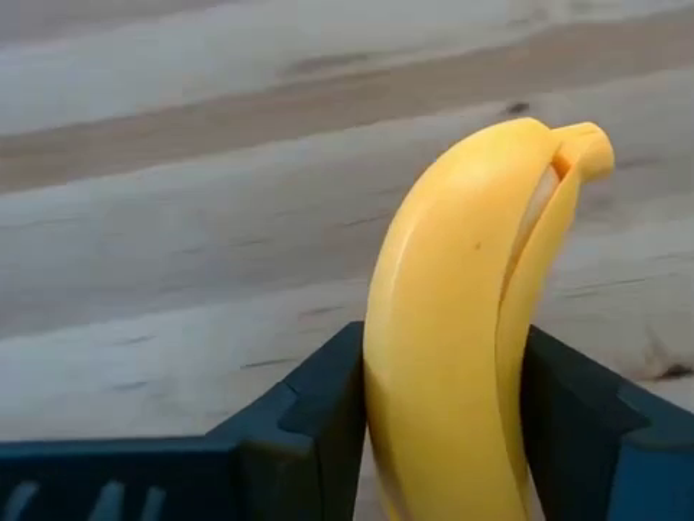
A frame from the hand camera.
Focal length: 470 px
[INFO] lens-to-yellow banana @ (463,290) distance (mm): 79
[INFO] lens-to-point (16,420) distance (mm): 161
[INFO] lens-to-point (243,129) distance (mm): 154
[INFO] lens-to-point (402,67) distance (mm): 147
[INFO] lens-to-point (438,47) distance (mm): 146
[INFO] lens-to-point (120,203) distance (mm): 159
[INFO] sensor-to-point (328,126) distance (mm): 150
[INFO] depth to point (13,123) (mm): 165
